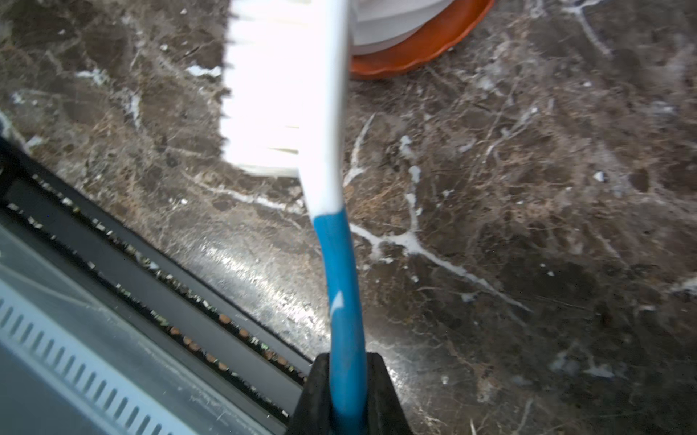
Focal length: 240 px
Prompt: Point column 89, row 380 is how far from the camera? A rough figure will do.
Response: 19 centimetres, roughly.

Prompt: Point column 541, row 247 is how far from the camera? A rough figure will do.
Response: 18 centimetres, roughly.

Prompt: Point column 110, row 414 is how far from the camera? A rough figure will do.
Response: 19 centimetres, roughly.

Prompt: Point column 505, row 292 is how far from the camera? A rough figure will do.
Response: 18 centimetres, roughly.

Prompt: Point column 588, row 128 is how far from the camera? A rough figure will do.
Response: 19 centimetres, roughly.

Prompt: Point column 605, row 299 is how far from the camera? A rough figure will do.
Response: 18 centimetres, roughly.

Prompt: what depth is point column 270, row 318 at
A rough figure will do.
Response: It's about 19 centimetres away.

